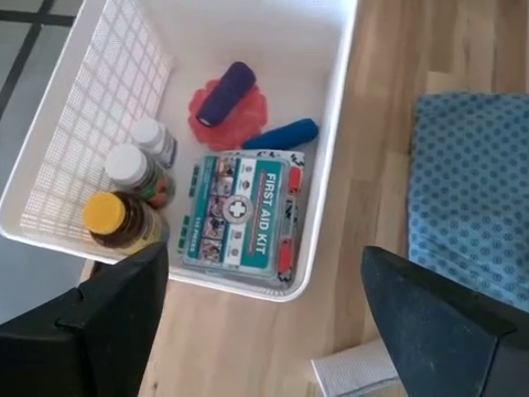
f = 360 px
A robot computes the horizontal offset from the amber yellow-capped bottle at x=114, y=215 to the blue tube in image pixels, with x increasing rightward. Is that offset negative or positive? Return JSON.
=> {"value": "positive"}
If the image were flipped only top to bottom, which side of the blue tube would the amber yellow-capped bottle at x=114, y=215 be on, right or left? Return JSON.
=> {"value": "left"}
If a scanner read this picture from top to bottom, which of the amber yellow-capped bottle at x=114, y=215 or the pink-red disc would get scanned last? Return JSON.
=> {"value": "the amber yellow-capped bottle"}
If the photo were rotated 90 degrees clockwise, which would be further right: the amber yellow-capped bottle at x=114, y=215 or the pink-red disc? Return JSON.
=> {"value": "the pink-red disc"}
